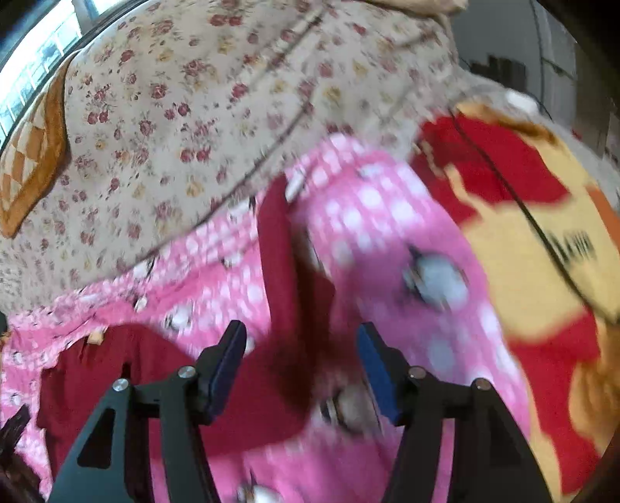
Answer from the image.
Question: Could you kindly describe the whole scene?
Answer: Two dark gripper fingers reach in from the bottom of the view, above a crumpled dark red cloth. The cloth lies on pink fabric with white dots and penguin-like figures, with a pale floral fabric behind it. On the right there is a red and yellow patterned fabric with a black cable running across it, and a bright window shows at the upper left.

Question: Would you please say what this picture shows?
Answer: A dark two-fingered gripper is held over a dark red cloth lying on pink polka-dot fabric, with floral fabric behind it.

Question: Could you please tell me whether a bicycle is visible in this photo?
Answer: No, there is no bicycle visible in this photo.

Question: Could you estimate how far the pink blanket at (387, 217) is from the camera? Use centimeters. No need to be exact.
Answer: 17

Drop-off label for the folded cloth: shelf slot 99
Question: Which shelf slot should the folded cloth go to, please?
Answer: Shelf slot 99

